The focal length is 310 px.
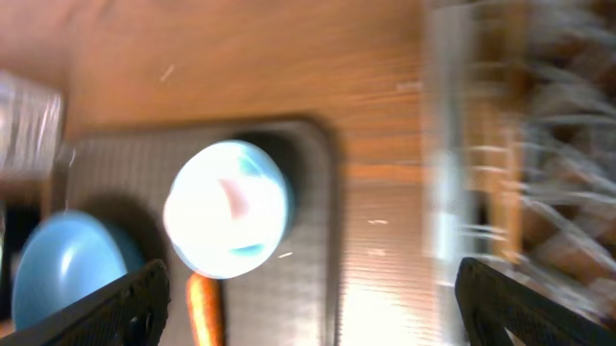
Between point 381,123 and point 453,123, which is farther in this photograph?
point 381,123

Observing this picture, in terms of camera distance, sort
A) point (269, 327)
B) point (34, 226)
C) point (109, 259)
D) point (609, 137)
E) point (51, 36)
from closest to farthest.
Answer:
point (609, 137) → point (269, 327) → point (109, 259) → point (34, 226) → point (51, 36)

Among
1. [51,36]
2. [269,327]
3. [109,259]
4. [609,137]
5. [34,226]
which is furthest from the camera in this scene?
[51,36]

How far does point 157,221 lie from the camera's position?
372 millimetres

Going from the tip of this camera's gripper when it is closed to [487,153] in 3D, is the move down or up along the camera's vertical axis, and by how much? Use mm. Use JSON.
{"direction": "up", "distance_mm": 49}

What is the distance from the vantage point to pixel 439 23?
0.269 meters

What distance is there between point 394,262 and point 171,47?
35.9 centimetres

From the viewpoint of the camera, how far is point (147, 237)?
37.5 centimetres

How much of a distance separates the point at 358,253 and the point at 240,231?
0.110 meters

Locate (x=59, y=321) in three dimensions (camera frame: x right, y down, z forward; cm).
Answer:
(-5.1, 3.1, 6.4)

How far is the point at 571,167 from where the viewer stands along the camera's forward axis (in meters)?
0.220

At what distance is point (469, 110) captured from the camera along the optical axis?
0.241m

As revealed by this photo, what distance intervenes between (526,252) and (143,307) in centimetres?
25.0

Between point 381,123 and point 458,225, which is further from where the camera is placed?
point 381,123

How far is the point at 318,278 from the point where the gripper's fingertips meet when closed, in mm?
208

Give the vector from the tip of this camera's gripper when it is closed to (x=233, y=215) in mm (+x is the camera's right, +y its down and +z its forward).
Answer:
(-54, -1, 142)

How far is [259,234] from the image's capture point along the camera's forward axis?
0.267 m

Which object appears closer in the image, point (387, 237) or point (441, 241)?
point (441, 241)

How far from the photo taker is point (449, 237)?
0.249 m

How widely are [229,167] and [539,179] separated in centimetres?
24.0

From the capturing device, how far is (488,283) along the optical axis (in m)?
0.077

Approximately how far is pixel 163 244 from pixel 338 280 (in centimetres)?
21.3

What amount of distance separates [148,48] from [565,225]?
47.4cm

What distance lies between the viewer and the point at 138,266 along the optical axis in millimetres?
351

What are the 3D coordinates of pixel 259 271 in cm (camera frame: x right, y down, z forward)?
(-4.6, 10.1, 31.6)

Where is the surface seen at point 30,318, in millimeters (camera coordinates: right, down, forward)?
(-340, 182, 384)

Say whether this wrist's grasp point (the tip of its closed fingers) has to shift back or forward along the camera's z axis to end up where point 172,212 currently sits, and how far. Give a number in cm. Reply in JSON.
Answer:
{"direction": "forward", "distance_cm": 15.5}
